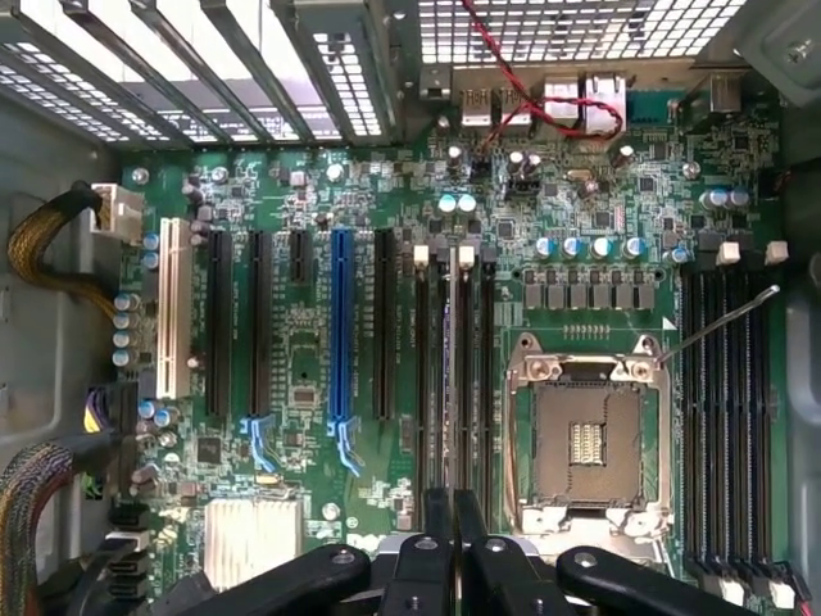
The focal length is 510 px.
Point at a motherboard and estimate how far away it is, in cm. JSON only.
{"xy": [357, 330], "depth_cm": 24.7}
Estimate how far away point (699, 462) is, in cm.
23.3
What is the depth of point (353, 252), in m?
0.246
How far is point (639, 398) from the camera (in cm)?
23.5
